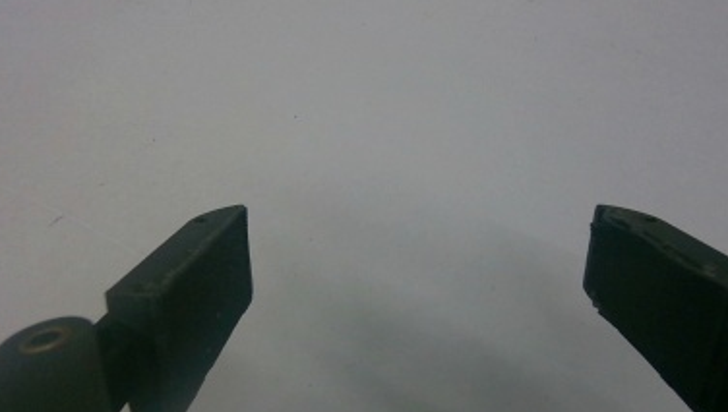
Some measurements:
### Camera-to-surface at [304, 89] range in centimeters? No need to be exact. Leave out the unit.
19

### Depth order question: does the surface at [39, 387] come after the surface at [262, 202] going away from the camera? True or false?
False

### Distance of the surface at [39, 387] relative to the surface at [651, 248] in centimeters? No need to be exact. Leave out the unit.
10

